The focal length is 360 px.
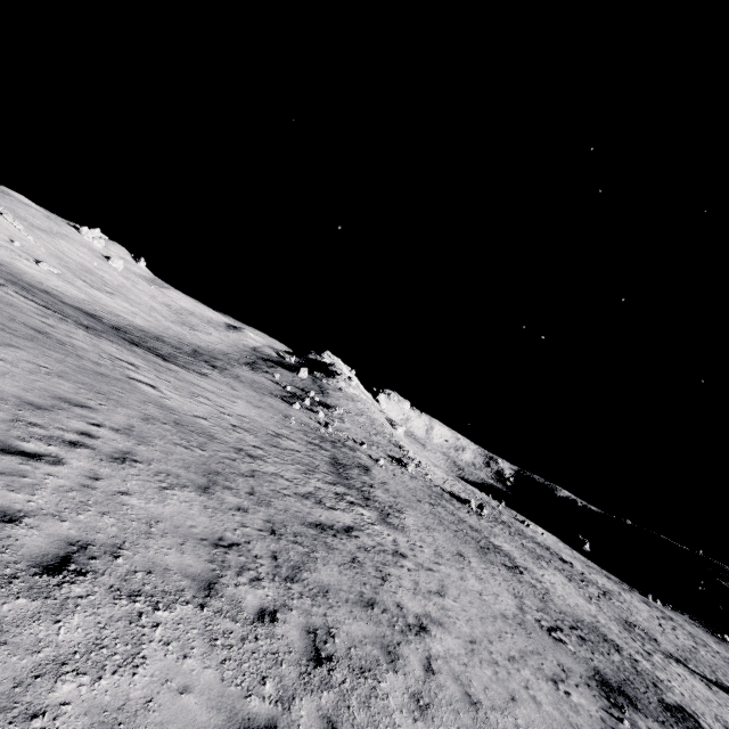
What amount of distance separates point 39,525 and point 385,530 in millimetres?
14914

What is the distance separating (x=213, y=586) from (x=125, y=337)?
31.2m

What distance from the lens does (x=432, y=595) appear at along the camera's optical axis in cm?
1270

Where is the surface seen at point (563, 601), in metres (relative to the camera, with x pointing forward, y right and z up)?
(26.16, 14.26, -17.04)

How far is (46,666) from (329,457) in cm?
2681

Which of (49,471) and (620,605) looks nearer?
(49,471)

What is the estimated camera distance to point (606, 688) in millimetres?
13758

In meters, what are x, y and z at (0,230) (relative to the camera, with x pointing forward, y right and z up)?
(42.94, -42.87, 15.77)

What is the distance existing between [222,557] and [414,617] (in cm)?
599

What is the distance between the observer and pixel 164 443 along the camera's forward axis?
1103 cm

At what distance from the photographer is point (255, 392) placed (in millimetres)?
47500

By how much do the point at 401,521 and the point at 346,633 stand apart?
15241 mm

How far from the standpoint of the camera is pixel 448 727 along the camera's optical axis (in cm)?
641

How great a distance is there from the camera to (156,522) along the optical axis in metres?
6.84

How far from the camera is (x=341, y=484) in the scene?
21.7 m

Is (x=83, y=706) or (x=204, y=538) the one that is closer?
(x=83, y=706)

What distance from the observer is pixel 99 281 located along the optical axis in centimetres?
6238

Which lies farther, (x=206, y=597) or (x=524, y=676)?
(x=524, y=676)

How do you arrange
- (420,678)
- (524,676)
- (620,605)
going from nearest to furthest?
(420,678)
(524,676)
(620,605)

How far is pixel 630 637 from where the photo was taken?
91.8ft

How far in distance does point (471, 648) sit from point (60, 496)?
1082 cm

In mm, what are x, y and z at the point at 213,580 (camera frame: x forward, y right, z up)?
(6230, -2580, -3690)

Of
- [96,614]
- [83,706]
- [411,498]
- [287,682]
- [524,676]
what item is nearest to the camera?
[83,706]
